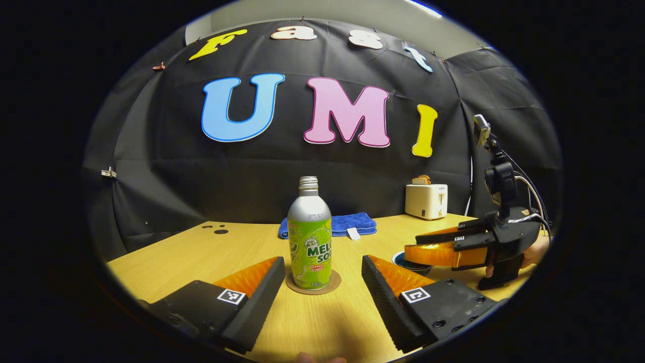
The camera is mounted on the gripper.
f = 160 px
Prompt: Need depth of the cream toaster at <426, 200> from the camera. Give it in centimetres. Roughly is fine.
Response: 58 centimetres

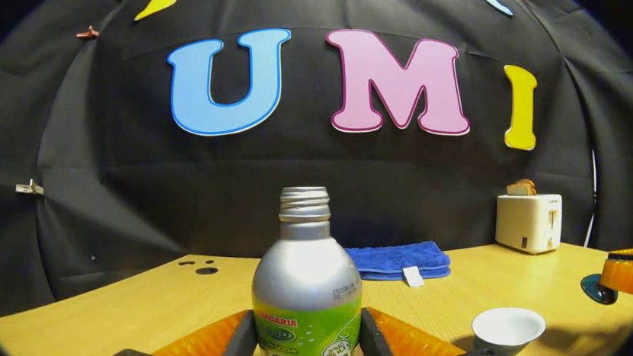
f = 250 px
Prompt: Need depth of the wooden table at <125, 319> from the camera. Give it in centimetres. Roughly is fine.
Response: 22 centimetres

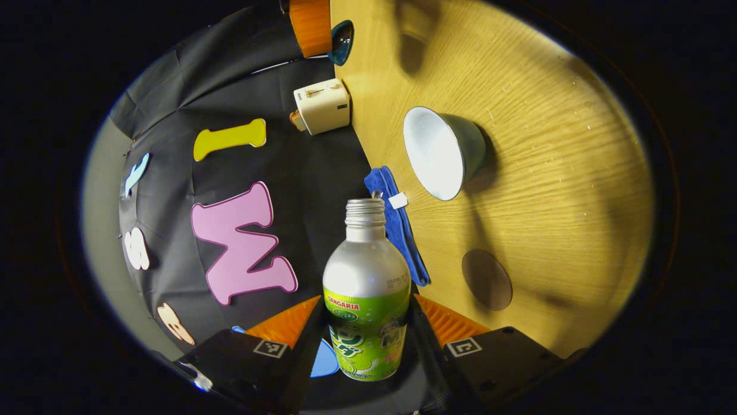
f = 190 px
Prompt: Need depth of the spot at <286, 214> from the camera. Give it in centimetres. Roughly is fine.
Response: 51 centimetres

